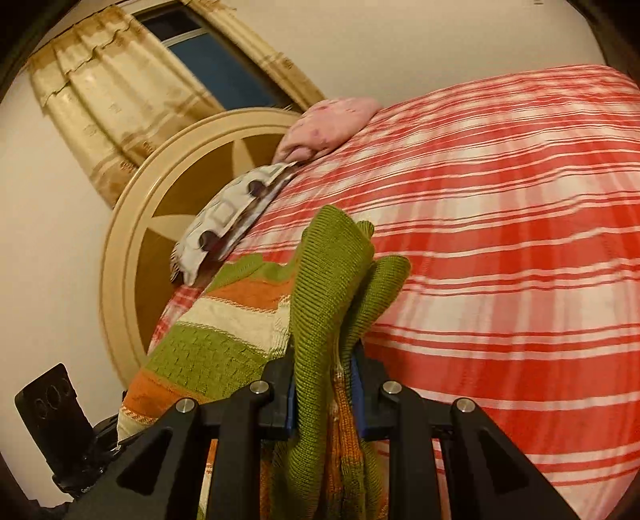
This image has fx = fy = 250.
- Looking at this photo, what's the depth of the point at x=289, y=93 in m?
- 1.26 metres
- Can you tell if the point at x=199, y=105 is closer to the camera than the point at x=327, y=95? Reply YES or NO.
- YES
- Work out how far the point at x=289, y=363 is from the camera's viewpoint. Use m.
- 0.09 metres
